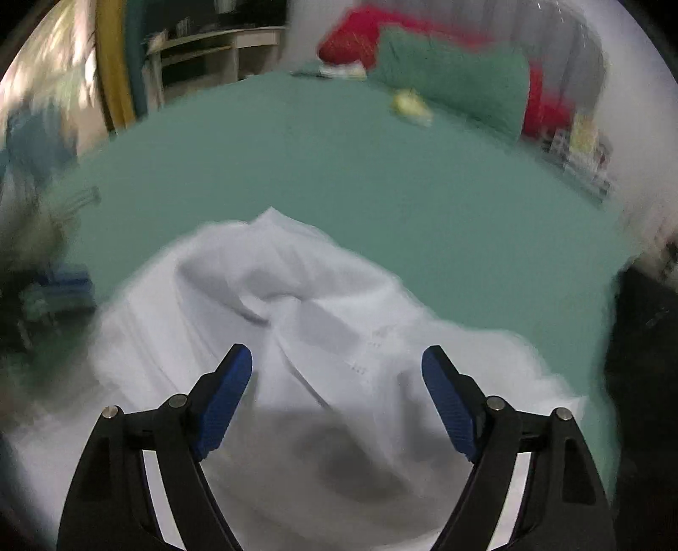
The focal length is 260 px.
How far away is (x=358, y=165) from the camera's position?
27.7 cm

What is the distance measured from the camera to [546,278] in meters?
0.21

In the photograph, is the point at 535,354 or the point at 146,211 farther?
the point at 146,211

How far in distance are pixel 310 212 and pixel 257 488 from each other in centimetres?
20.8

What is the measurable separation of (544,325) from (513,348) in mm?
69

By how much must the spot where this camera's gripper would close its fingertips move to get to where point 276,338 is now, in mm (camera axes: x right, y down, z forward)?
(-36, -4, 15)

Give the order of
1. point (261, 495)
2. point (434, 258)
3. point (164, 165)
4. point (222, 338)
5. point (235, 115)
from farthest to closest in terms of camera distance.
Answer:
point (235, 115), point (164, 165), point (434, 258), point (222, 338), point (261, 495)

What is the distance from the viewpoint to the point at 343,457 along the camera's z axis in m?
0.12

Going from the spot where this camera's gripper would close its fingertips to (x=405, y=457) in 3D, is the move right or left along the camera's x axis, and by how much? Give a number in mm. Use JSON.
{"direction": "right", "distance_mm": 36}

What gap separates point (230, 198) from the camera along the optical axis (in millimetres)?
225

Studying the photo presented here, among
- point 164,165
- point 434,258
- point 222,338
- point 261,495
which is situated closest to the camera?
point 261,495

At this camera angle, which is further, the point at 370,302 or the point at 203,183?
the point at 203,183

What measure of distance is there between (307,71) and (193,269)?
82.0 cm

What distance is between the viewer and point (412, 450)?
0.387 feet

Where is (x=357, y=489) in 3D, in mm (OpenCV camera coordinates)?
(11, 110, 106)

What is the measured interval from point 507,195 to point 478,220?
112 mm

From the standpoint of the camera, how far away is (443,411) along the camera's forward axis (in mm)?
84

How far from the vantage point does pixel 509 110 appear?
1.728 ft

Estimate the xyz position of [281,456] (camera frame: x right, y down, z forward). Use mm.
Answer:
(-30, 93, 113)

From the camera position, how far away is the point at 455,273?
199mm

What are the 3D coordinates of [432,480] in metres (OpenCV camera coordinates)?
(0.053, 0.112, 0.107)

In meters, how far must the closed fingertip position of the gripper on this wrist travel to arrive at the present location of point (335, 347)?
0.02

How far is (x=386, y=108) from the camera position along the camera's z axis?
434mm

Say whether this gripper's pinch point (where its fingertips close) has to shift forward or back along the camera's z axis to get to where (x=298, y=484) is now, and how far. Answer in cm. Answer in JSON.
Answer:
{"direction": "back", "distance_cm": 2.4}

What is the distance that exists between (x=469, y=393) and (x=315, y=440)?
0.09 m

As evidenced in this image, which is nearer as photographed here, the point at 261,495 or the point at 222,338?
the point at 261,495

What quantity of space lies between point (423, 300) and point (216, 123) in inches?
15.88
